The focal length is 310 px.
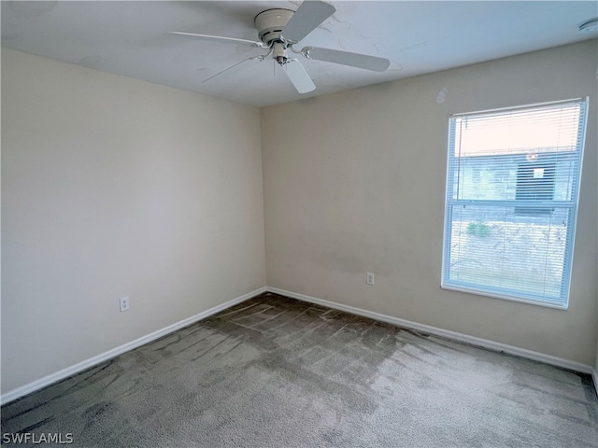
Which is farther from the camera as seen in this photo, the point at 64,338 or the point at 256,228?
the point at 256,228

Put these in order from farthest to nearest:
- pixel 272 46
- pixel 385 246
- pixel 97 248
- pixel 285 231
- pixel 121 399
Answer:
pixel 285 231
pixel 385 246
pixel 97 248
pixel 121 399
pixel 272 46

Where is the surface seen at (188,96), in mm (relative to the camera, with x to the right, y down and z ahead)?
(-1113, -1283, 3070)

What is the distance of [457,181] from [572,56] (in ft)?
3.61

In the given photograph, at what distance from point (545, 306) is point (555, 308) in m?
0.06

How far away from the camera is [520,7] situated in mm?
1645

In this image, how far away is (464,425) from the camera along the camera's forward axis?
184 cm

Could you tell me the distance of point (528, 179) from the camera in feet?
7.83

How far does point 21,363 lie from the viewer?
2.17m

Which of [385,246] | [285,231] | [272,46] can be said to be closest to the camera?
[272,46]

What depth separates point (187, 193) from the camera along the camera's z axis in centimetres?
316

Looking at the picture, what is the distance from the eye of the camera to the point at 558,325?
7.72ft

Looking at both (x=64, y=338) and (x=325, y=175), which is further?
(x=325, y=175)

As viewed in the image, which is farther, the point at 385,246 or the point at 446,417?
the point at 385,246

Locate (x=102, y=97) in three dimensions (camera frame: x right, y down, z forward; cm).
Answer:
(-159, -102, 247)

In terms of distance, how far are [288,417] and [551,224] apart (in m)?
2.37

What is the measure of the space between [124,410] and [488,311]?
2885 millimetres

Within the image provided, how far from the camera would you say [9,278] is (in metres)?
2.11

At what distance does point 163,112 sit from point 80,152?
823 millimetres

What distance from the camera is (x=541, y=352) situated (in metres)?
2.44

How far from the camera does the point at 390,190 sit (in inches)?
119

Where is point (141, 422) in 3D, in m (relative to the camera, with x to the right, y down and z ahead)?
(-0.98, 1.24, 1.91)

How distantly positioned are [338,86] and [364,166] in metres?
0.83
